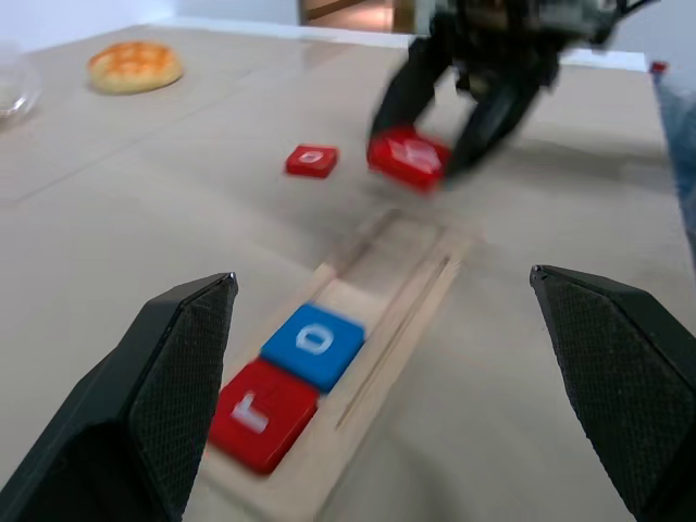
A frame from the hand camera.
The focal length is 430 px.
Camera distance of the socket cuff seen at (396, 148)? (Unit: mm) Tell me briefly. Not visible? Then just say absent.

absent

need distance pixel (300, 174) to pixel (365, 284)
(Unit: mm) Tell me briefly.

Around 120 mm.

